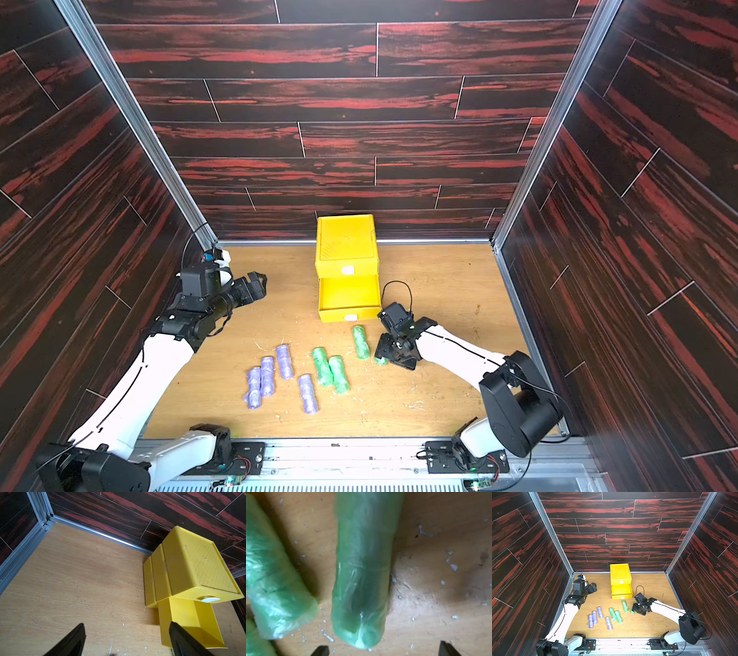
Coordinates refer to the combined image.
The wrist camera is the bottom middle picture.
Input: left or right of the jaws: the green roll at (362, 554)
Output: left
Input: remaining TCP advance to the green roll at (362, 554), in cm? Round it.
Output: 2
